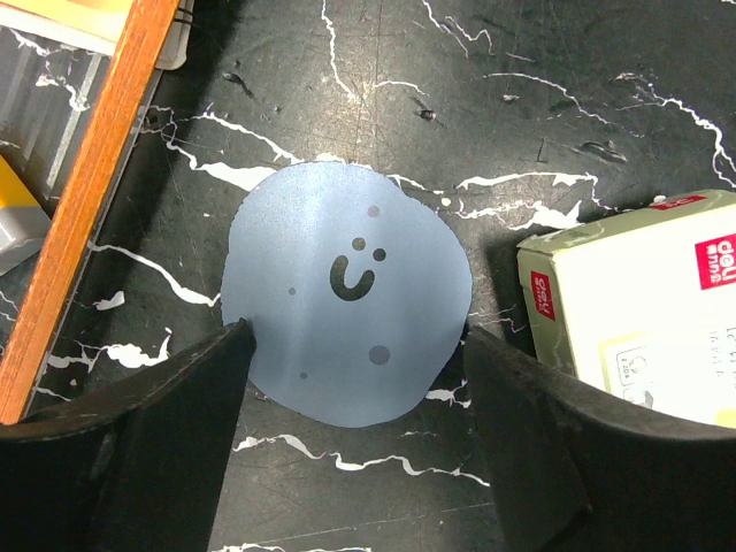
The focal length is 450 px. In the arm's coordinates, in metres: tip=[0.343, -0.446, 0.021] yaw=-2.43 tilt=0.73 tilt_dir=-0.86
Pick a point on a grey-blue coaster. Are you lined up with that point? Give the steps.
Grey-blue coaster: at (349, 278)
Going straight down, the gripper lands at: (354, 334)
Gap right in the picture ≈ -0.001 m
Gap up in the picture ≈ 0.020 m
Picture right, in the arm's axes = (cos(yaw), sin(yaw)) = (cos(-2.43), sin(-2.43)) = (-0.757, -0.653)
Picture up, in the arm's axes = (-sin(yaw), cos(yaw)) = (0.653, -0.757)
Move = gap right × picture right + gap up × picture up = -0.001 × (-0.757, -0.653) + 0.020 × (0.653, -0.757) = (0.014, -0.014) m
New position = tip + move = (0.343, -0.446) + (0.014, -0.014) = (0.357, -0.460) m
Distance to move = √(0.014² + (-0.014)²) = 0.01980 m
Lined up (within 0.02 m)? 0.01980 < 0.02, so yes
